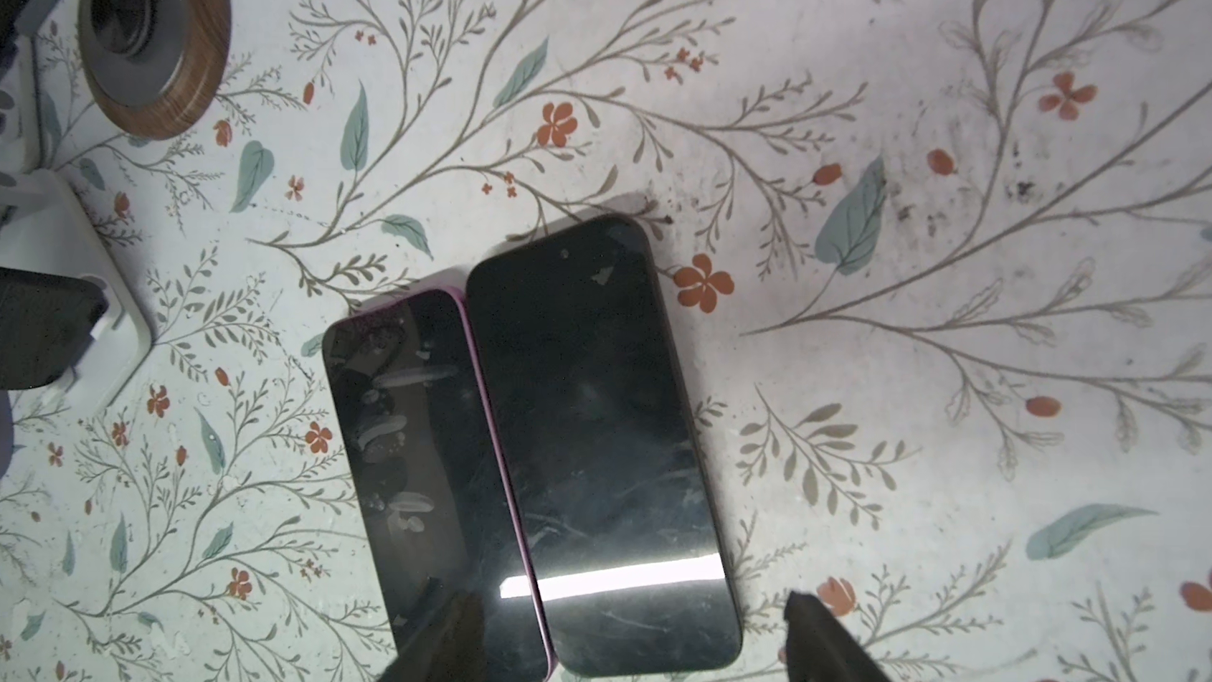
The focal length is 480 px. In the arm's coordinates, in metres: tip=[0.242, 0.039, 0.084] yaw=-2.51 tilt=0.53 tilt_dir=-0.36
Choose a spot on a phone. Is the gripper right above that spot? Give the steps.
Phone: at (564, 300)
Spot straight below the gripper: (689, 505)
Error right in the image ≈ -0.043 m
Error up in the image ≈ 0.063 m
Image right, in the arm's axes = (cos(yaw), sin(yaw)) = (cos(-2.51), sin(-2.51)) = (-0.807, -0.590)
Image up, in the arm's axes = (-sin(yaw), cos(yaw)) = (0.590, -0.807)
Move = error right · image right + error up · image up = -0.043 · (-0.807, -0.590) + 0.063 · (0.590, -0.807) = (0.072, -0.025) m
New position = tip + move = (0.242, 0.039) + (0.072, -0.025) = (0.314, 0.014) m
Length of the move = √(0.072² + (-0.025)²) = 0.076 m
Lined up (within 0.02 m)? 0.076 ≥ 0.02, so no
